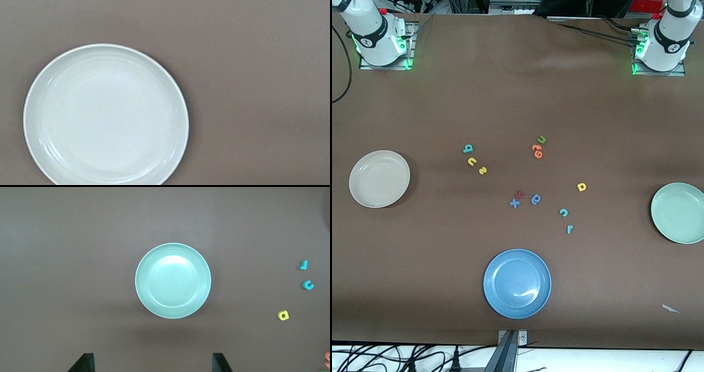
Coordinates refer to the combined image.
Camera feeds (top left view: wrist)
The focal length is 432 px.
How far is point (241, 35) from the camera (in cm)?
51.7
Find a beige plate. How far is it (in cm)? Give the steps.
Location: (104, 122)
Endpoints: (23, 123), (189, 123)
Size in the image = 189 - 23 = 166 px
Real size ≈ 20.1 cm
Distance from the camera = focal length * real size / size in the image = 432 * 20.1 / 166 = 52.3 cm
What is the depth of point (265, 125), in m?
0.544
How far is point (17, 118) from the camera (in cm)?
54.4
